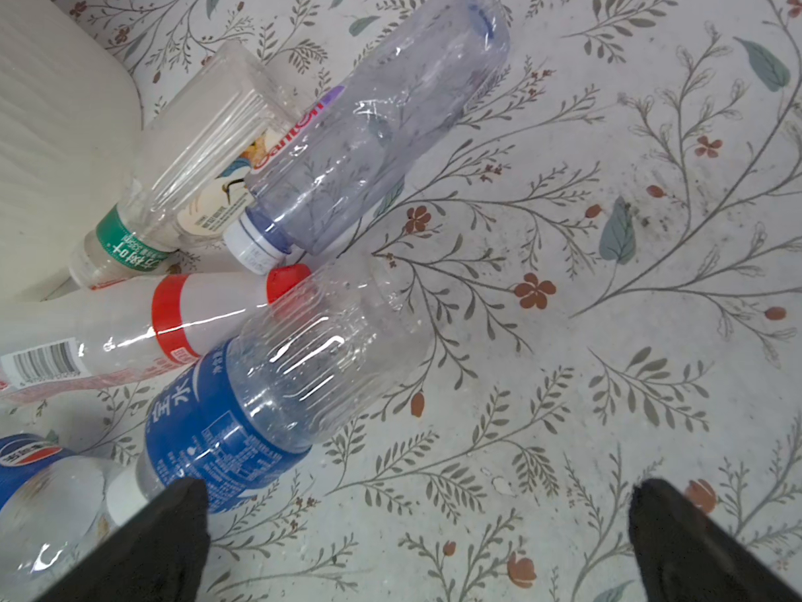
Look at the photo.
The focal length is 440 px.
**With the blue-capped bottle at <355, 145> as the goal, is the required motion of the white label at <47, 363> to the left or to the right in the image?
1) right
2) left**
1) right

**relative to the blue-capped bottle at <355, 145>, is the white label at <47, 363> down or up in the photo
1) up
2) down**
2) down

